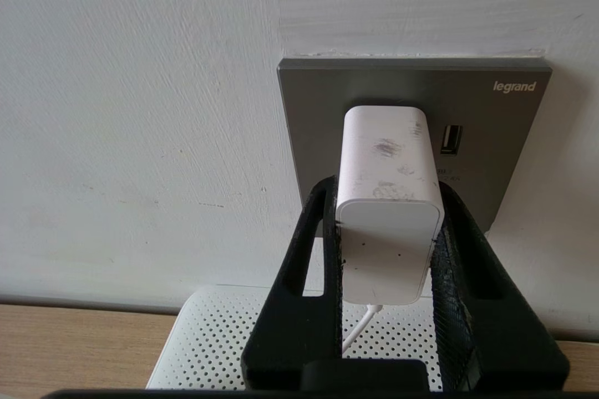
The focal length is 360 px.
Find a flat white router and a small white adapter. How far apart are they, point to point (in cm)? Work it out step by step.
Flat white router: at (217, 338), depth ≈ 22.6 cm
Small white adapter: at (387, 165), depth ≈ 10.5 cm
Offset in the image plane ≈ 13.5 cm
Depth offset = 22.6 − 10.5 = 12.1 cm
Distance = √(offset in the image plane² + depth offset²) = √(13.5² + 12.1²) = 18.1 cm
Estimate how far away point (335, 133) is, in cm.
13.5
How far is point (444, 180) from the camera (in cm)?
14.8
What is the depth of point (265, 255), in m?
0.218
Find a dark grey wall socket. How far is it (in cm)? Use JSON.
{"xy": [494, 139], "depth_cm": 13.1}
